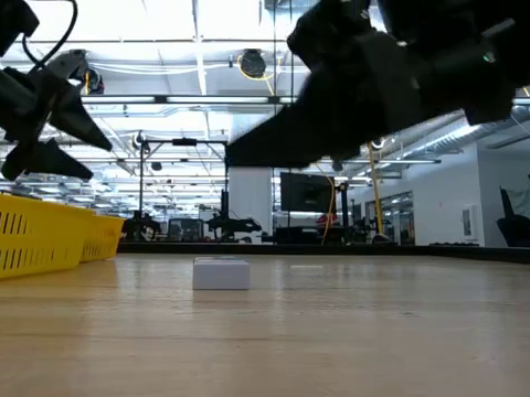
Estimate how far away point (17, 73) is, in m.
0.415
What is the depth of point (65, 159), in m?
0.459
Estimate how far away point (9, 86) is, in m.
0.393
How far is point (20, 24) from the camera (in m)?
0.408
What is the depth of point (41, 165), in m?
0.436
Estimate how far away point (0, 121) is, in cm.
39.8
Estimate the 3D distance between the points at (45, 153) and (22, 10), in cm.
16.1
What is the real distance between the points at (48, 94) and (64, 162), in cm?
11.5
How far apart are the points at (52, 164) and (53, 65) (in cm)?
13.3
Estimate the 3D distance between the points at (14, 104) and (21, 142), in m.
0.066
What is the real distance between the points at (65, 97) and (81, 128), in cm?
3.6
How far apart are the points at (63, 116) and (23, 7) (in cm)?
13.5
